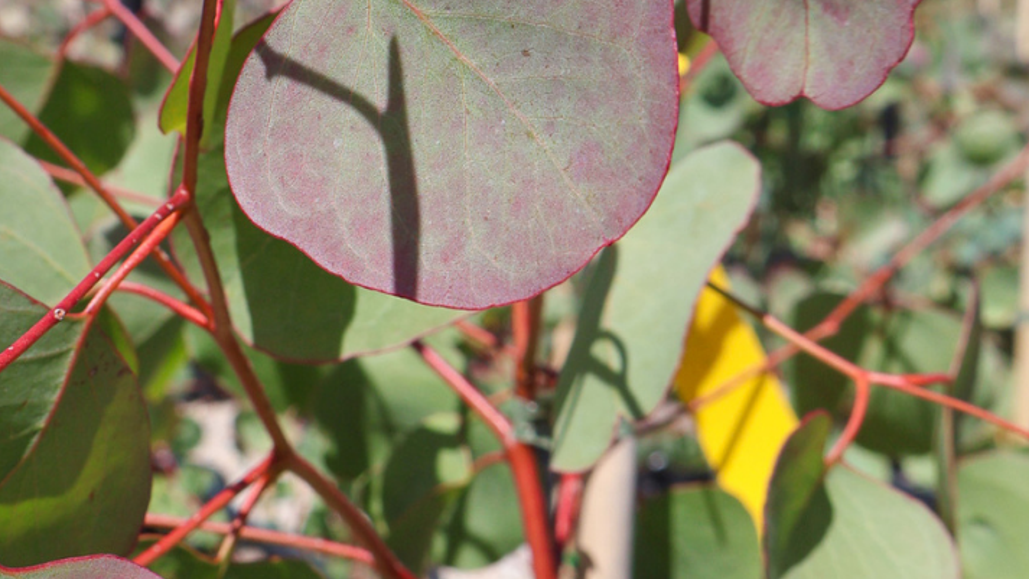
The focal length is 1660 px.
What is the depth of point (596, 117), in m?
0.21
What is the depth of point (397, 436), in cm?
43.0
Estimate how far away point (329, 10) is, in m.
0.22
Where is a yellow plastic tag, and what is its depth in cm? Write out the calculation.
Location: (739, 409)
Endpoints: (716, 267), (759, 532)
Size in pixels = sqrt((759 - 716)^2 + (532 - 267)^2) = 268 px
True size: about 6.9 cm
Distance = focal length * true size / size in pixels = 1660 * 6.9 / 268 = 42.7 cm
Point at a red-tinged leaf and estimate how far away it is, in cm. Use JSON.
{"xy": [469, 72], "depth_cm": 21.5}
